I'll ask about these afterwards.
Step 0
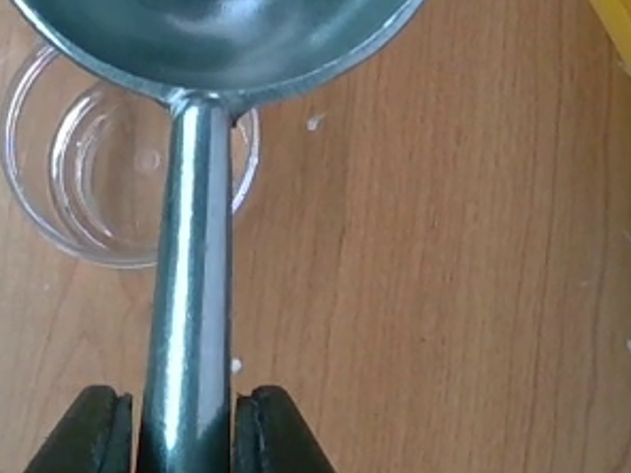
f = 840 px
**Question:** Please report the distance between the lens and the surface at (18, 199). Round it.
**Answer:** 31 cm

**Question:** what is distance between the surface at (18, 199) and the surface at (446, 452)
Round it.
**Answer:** 18 cm

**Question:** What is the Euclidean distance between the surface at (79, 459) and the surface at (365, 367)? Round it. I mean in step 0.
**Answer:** 25 cm

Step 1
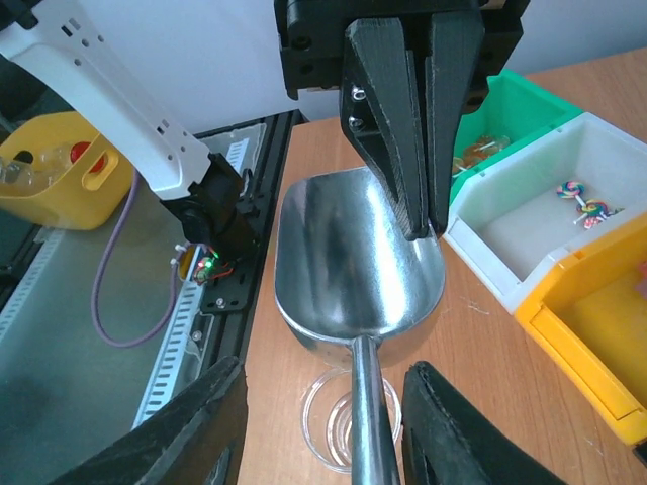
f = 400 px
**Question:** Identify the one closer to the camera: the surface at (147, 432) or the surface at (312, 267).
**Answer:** the surface at (147, 432)

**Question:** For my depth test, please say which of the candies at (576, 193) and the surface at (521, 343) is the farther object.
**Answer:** the candies at (576, 193)

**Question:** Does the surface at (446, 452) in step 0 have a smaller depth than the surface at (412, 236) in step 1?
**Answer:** nope

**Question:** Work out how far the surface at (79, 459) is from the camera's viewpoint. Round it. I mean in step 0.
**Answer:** 7 cm

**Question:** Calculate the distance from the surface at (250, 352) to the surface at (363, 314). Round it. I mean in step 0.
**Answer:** 4 cm

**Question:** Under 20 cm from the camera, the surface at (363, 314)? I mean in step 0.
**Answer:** nope

